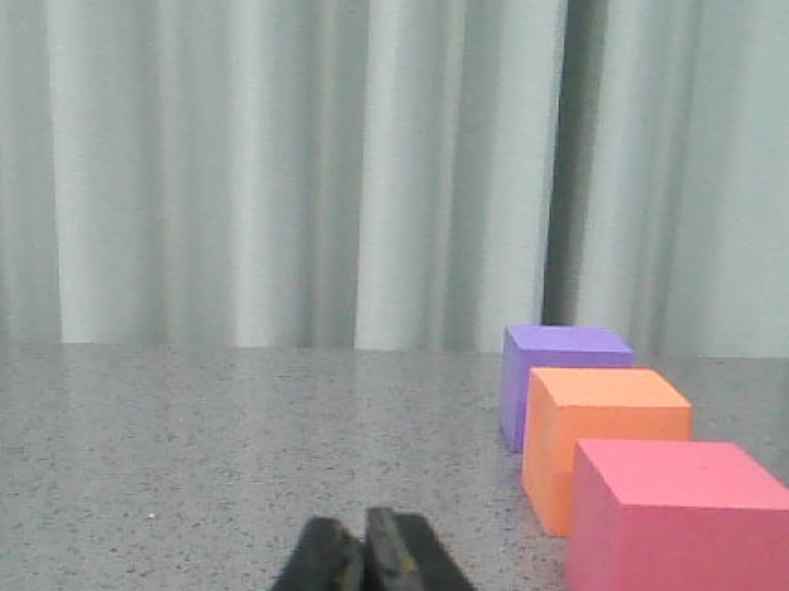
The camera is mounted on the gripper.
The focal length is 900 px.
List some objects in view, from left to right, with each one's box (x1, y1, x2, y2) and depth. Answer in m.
1. purple block: [500, 324, 634, 453], 0.488 m
2. orange block: [522, 368, 691, 536], 0.385 m

